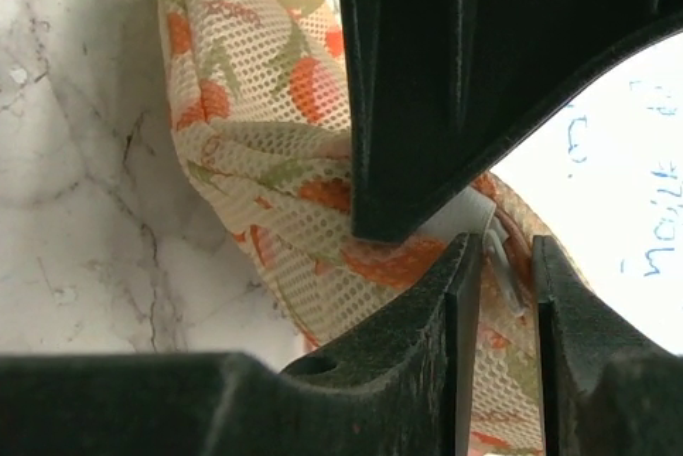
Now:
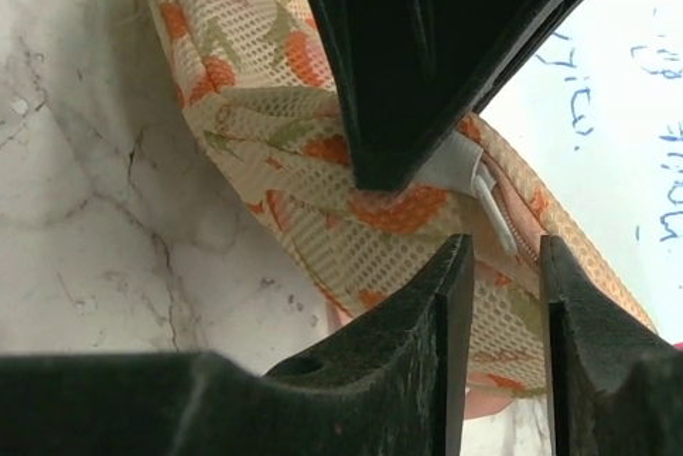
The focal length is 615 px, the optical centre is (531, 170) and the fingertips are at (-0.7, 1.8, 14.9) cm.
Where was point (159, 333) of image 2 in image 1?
[138, 331]
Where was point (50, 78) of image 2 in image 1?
[54, 49]
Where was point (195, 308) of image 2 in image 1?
[178, 306]
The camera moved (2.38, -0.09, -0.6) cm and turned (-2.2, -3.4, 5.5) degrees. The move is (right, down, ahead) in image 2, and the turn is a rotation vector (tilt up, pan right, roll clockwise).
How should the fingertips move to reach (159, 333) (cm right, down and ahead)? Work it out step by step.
Match in image 1: (138, 331)
Lens distortion: small
With the camera's turn undone = (138, 331) rotated by (2.2, 3.4, -5.5) degrees = (206, 334)
Disparity in x = 206 − 159 = 47 px
Pixels from centre = 206 − 531 = -325 px
Depth = (focal length × move right − pixels from centre × move ahead) / disparity = (615 × 2.38 − (-325) × (-0.6)) / 47 = (1463.7 − 195) / 47 = 1268.7 / 47 = 27.0 cm
Right of the camera ≈ -16.6 cm
Down from the camera ≈ 7.3 cm
Offset = (right, down, depth) − fingertips = (-16.6, 7.3, 27.0) − (-0.7, 1.8, 14.9) = (-15.9, 5.5, 12.1) cm
Between the fingers? no
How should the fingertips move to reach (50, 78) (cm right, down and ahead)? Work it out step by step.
Match in image 1: (54, 49)
Lens distortion: small
With the camera's turn undone = (54, 49) rotated by (2.2, 3.4, -5.5) degrees = (97, 73)
Disparity in x = 97 − 50 = 47 px
Pixels from centre = 97 − 531 = -434 px
Depth = (focal length × move right − pixels from centre × move ahead) / disparity = (615 × 2.38 − (-434) × (-0.6)) / 47 = (1463.7 − 260.4) / 47 = 1203.3 / 47 = 25.6 cm
Right of the camera ≈ -20.4 cm
Down from the camera ≈ -3.8 cm
Offset = (right, down, depth) − fingertips = (-20.4, -3.8, 25.6) − (-0.7, 1.8, 14.9) = (-19.7, -5.6, 10.7) cm
Between the fingers? no
